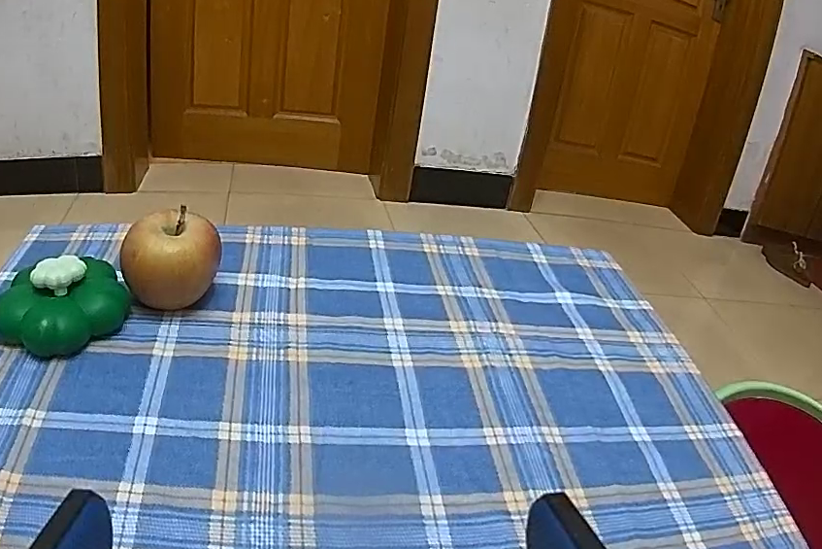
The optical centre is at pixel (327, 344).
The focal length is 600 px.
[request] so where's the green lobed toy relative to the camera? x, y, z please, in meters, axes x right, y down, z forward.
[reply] (-0.168, -0.008, 0.344)
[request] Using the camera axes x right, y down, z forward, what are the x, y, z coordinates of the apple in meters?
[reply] (-0.098, -0.053, 0.373)
